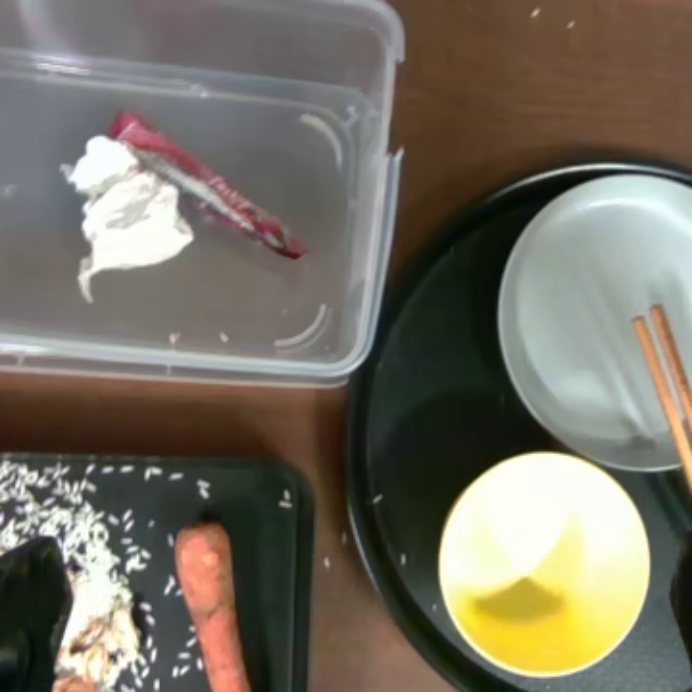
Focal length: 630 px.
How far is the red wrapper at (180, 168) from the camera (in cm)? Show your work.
Physical size ≈ 13.1 cm
Endpoints: (115, 121), (300, 256)
Size in the image = √((300 - 115)² + (256 - 121)²) = 229 px
Depth = focal length × physical size / size in the image = 630 × 13.1 / 229 = 36.0 cm
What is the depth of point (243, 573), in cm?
36.5
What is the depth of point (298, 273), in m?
0.387
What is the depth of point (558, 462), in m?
0.348
